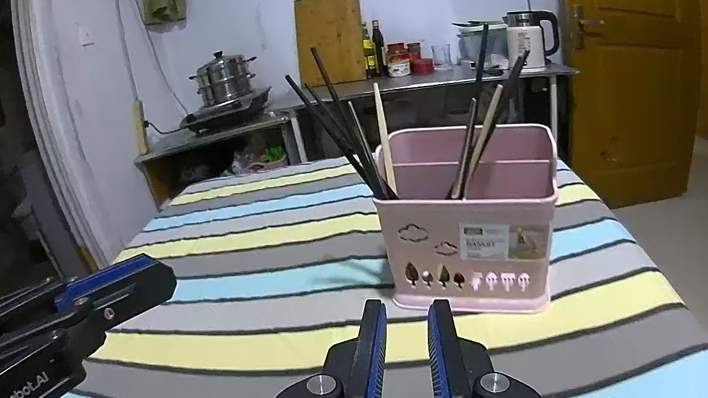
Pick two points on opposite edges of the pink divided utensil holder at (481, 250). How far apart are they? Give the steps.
Physical span ~ 13.5 cm
Edge pixels: (379, 218), (552, 218)
Apparent span = 552 - 379 = 173 px
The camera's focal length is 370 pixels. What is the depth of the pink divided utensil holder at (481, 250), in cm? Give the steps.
Distance from the camera = focal length * physical span / apparent span = 370 * 13.5 / 173 = 28.9 cm
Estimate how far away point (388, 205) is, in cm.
29.1
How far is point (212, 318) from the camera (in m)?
0.353
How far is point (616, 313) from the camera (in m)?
0.276
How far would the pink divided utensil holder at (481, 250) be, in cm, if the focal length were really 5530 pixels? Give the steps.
Distance from the camera = focal length * physical span / apparent span = 5530 * 13.5 / 173 = 431.5 cm
